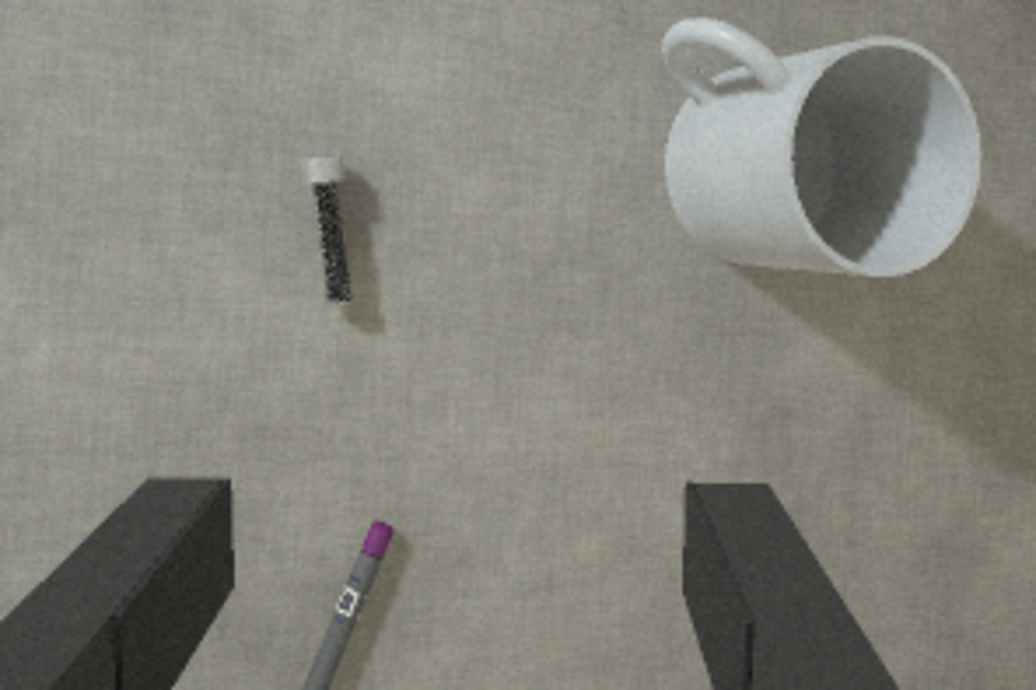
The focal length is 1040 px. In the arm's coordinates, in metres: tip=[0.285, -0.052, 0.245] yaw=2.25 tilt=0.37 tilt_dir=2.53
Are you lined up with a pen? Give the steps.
Pen: pixel (323, 667)
Spot straight below the gripper: (274, 344)
Error right in the image ≈ 0.017 m
Error up in the image ≈ -0.118 m
Image right, in the arm's axes = (cos(yaw), sin(yaw)) = (cos(2.25), sin(2.25)) = (-0.628, 0.778)
Image up, in the arm's axes = (-sin(yaw), cos(yaw)) = (-0.778, -0.628)
Move = error right × image right + error up × image up = 0.017 × (-0.628, 0.778) + (-0.118) × (-0.778, -0.628) = (0.081, 0.087) m
New position = tip + move = (0.285, -0.052) + (0.081, 0.087) = (0.366, 0.035) m
Distance to move = √(0.081² + 0.087²) = 0.119 m
Lined up (within 0.02 m)? 0.119 ≥ 0.02, so no
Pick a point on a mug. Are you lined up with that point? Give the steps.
Mug: pixel (848, 152)
Spot straight below the gripper: (274, 344)
Error right in the image ≈ 0.240 m
Error up in the image ≈ 0.075 m
Image right, in the arm's axes = (cos(yaw), sin(yaw)) = (cos(2.25), sin(2.25)) = (-0.628, 0.778)
Image up, in the arm's axes = (-sin(yaw), cos(yaw)) = (-0.778, -0.628)
Move = error right × image right + error up × image up = 0.240 × (-0.628, 0.778) + 0.075 × (-0.778, -0.628) = (-0.209, 0.140) m
New position = tip + move = (0.285, -0.052) + (-0.209, 0.140) = (0.076, 0.088) m
Distance to move = √((-0.209)² + 0.140²) = 0.252 m
Lined up (within 0.02 m)? 0.252 ≥ 0.02, so no
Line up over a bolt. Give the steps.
Bolt: pixel (330, 225)
Spot straight below the gripper: (274, 344)
Error right in the image ≈ 0.019 m
Error up in the image ≈ 0.044 m
Image right, in the arm's axes = (cos(yaw), sin(yaw)) = (cos(2.25), sin(2.25)) = (-0.628, 0.778)
Image up, in the arm's axes = (-sin(yaw), cos(yaw)) = (-0.778, -0.628)
Move = error right × image right + error up × image up = 0.019 × (-0.628, 0.778) + 0.044 × (-0.778, -0.628) = (-0.046, -0.013) m
New position = tip + move = (0.285, -0.052) + (-0.046, -0.013) = (0.239, -0.065) m
Distance to move = √((-0.046)² + (-0.013)²) = 0.048 m
Lined up to begin with (within 0.02 m)? 0.048 ≥ 0.02, so no
